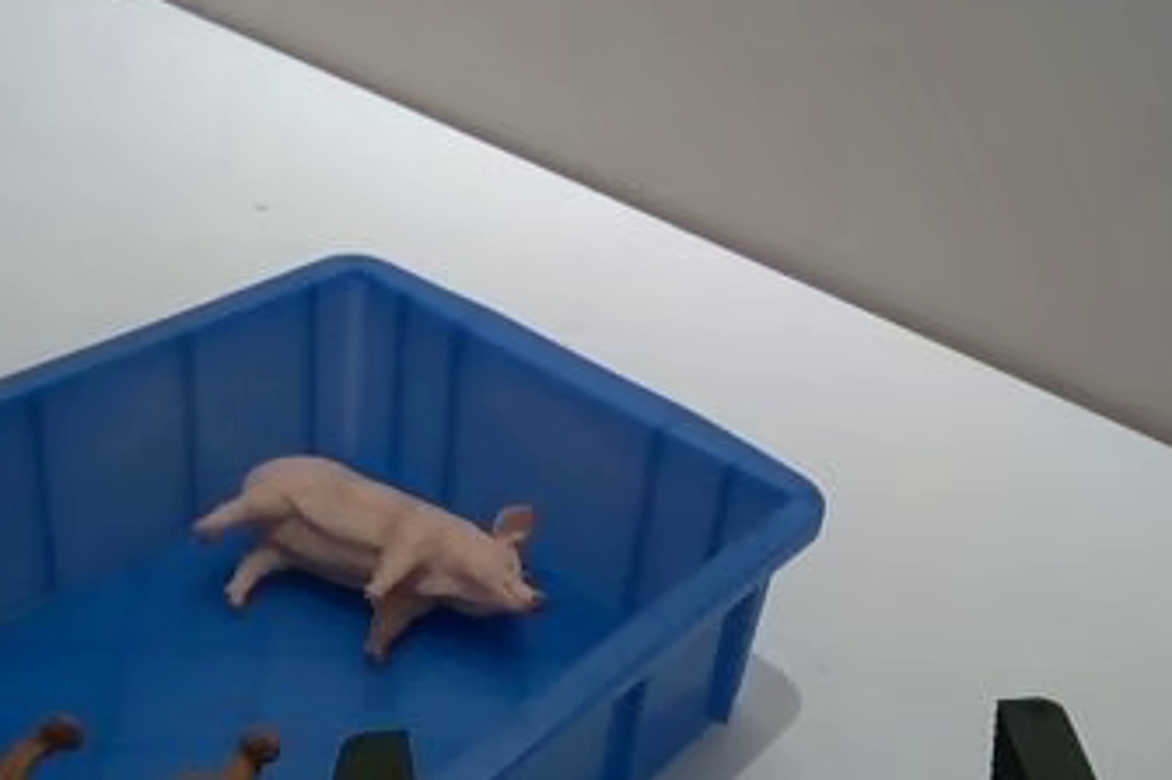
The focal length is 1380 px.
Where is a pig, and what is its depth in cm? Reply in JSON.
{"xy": [327, 522], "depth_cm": 38.8}
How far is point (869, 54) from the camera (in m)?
0.578
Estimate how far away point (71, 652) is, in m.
0.364
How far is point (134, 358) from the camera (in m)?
0.368
